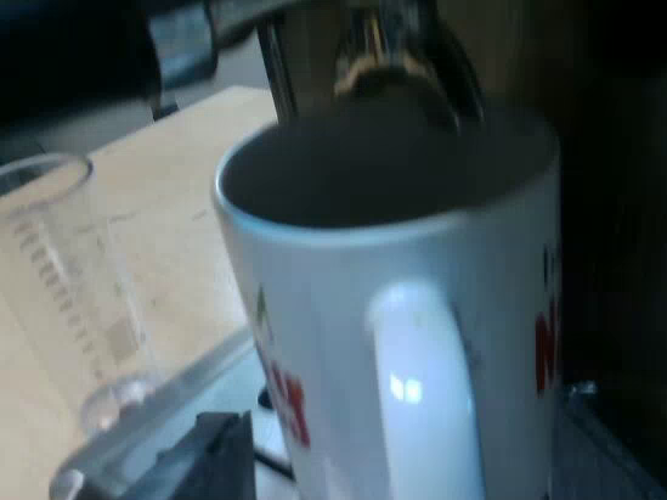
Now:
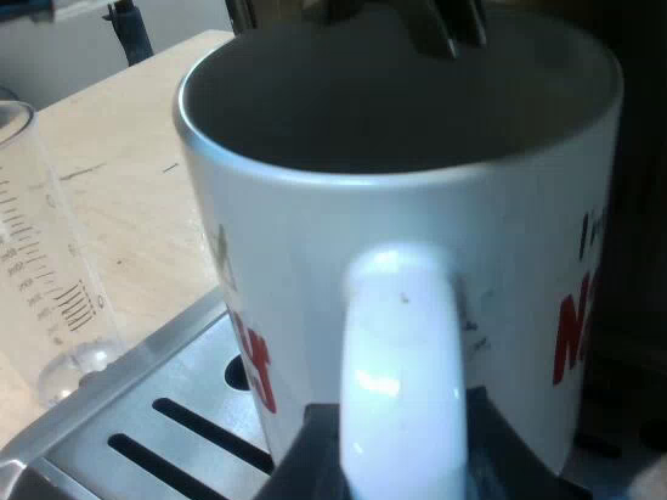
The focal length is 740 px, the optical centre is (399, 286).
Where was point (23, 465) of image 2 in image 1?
[82, 475]
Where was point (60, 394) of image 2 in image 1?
[100, 423]
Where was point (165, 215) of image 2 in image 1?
[195, 259]
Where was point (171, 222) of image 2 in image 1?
[201, 265]
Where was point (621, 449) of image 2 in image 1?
hidden
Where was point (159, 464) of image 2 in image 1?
hidden
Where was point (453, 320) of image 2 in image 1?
[461, 334]
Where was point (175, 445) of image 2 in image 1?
hidden
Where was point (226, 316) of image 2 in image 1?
[258, 348]
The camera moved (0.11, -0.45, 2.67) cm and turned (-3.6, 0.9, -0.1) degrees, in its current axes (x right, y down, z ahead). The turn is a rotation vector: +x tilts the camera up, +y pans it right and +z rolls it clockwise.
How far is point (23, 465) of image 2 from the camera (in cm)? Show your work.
Match in image 1: (82, 475)
Lens distortion: small
Corrected for the turn = (82, 475) rotated by (3.6, -0.9, 0.1) degrees = (72, 427)
Parallax in x = 72 - 23 = 49 px
Pixels from centre = 72 - 399 = -327 px
Depth = (focal length * move right - pixels from centre * move ahead) / parallax = (740 * 0.11 - (-327) * 2.67) / 49 = (81.4 - (-873.09)) / 49 = 954.49 / 49 = 19.5 cm
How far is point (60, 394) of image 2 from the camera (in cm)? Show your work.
Match in image 1: (100, 423)
Lens distortion: small
Corrected for the turn = (100, 423) rotated by (3.6, -0.9, 0.1) degrees = (89, 376)
Parallax in x = 89 - 60 = 29 px
Pixels from centre = 89 - 399 = -310 px
Depth = (focal length * move right - pixels from centre * move ahead) / parallax = (740 * 0.11 - (-310) * 2.67) / 29 = (81.4 - (-827.7)) / 29 = 909.1 / 29 = 31.3 cm
